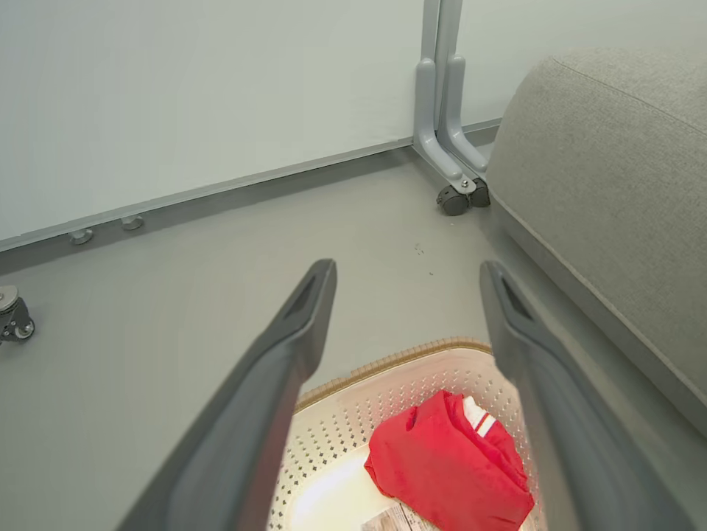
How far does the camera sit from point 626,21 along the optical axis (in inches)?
30.12

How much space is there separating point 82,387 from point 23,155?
13.34 inches

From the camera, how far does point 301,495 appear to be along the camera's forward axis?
0.403 meters

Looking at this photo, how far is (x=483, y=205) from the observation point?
708 mm

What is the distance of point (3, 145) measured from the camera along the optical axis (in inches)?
20.71

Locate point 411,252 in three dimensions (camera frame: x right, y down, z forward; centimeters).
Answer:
(10.7, -2.5, 65.3)

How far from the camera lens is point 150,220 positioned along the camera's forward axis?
753 millimetres

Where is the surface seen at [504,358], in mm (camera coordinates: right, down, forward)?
(37, 23, 85)

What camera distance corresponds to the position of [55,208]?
0.613 metres

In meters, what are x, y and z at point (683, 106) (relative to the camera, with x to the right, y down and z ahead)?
(0.333, -0.161, 0.314)

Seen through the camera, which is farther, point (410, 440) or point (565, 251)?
point (565, 251)

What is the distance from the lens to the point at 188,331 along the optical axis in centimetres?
57.9

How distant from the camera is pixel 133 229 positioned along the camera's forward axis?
736mm

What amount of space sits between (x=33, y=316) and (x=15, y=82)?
1.145ft

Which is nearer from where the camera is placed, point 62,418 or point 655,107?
point 655,107

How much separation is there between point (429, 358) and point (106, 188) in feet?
1.917

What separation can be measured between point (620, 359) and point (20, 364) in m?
0.877

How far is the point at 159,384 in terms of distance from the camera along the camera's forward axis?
52.7cm

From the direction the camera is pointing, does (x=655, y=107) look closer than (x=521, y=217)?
Yes

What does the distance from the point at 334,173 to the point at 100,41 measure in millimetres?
455

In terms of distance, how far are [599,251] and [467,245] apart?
26.5cm

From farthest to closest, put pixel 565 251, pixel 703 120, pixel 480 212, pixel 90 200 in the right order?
pixel 480 212 → pixel 90 200 → pixel 565 251 → pixel 703 120

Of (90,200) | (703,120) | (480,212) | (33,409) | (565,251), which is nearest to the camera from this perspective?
(703,120)
